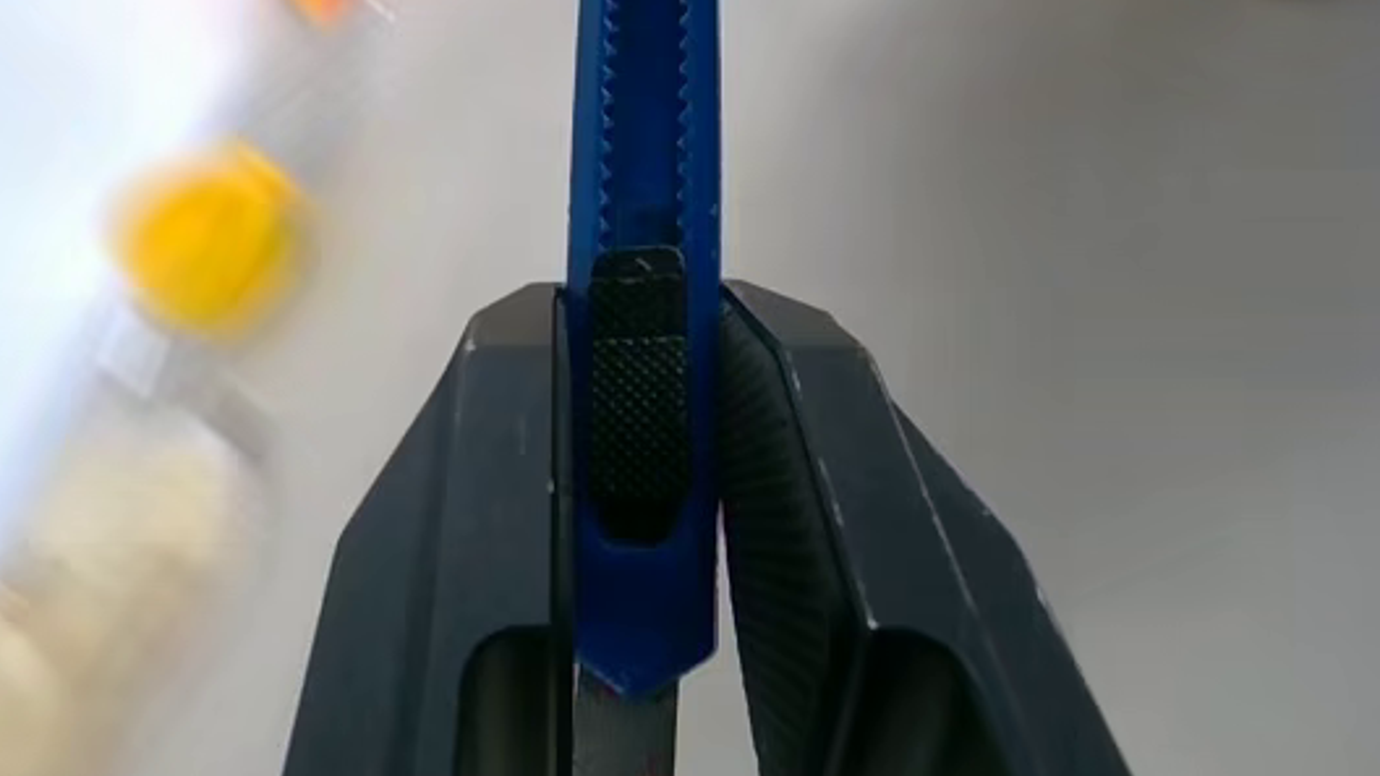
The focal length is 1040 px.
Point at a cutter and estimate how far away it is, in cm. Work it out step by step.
Location: (646, 116)
Edge pixels: (572, 173), (721, 176)
Apparent span = √((721 − 572)² + (176 − 173)²) = 149 px
Real span ≈ 1.4 cm
Distance from the camera = focal length × real span ÷ apparent span = 1040 × 1.4 ÷ 149 = 9.8 cm
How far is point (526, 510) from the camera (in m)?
0.063
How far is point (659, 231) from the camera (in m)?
0.094
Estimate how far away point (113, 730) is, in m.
0.357
